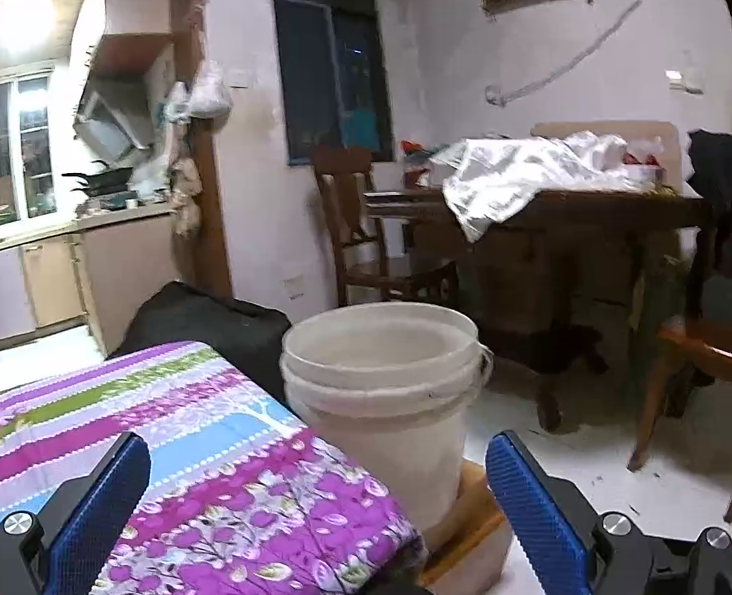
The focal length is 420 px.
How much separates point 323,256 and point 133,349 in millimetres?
1003

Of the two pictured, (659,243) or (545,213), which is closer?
(545,213)

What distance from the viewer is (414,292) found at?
1.569 m

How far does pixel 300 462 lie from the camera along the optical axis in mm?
355

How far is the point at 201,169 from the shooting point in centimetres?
160.8

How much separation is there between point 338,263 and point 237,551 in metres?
1.562

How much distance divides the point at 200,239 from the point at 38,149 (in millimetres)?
2444

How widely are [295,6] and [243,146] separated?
88.5cm

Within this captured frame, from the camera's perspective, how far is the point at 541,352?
50.70 inches

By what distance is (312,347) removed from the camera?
592 millimetres

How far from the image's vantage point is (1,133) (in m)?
2.316

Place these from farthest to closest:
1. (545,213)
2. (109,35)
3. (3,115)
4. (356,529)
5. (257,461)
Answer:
(3,115)
(109,35)
(545,213)
(257,461)
(356,529)

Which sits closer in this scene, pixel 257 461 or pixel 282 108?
pixel 257 461

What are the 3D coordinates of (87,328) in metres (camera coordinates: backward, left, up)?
(-2.581, 2.029, -0.216)

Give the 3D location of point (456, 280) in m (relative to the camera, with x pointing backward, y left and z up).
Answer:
(-1.850, -0.406, 0.076)

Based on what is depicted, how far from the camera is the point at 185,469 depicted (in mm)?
340

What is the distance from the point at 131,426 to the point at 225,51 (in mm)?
1668

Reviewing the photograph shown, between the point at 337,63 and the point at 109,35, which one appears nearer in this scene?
the point at 109,35

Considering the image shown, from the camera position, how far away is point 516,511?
9.5 cm

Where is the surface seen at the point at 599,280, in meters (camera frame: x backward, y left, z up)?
(-1.772, -1.112, 0.087)

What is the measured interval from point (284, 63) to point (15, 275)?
7.943ft

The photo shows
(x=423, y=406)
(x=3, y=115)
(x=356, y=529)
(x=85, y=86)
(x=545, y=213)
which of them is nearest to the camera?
(x=356, y=529)

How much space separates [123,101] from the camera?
1.968 meters
